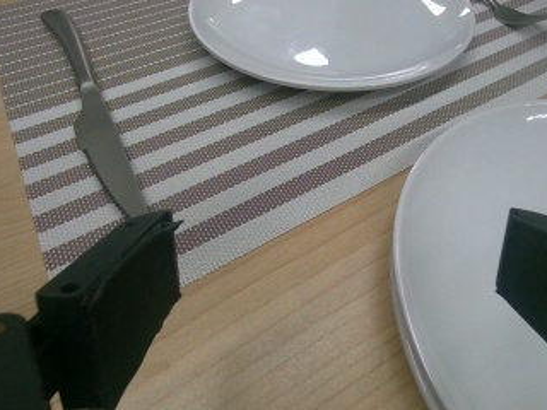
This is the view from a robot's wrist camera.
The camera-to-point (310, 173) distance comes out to 193 millimeters.
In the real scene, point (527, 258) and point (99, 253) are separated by 91 millimeters, point to point.
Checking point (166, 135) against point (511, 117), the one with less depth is point (511, 117).
